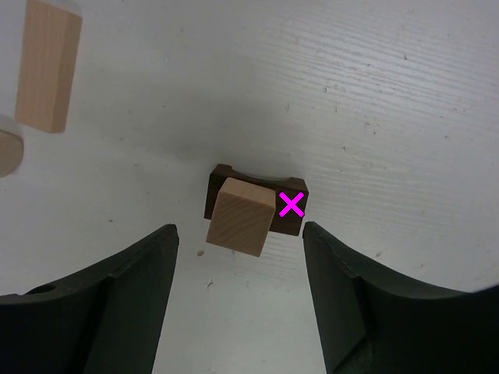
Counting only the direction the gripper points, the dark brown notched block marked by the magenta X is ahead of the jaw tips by 3.0 cm.
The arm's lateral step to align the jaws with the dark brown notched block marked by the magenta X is 3.0 cm right.
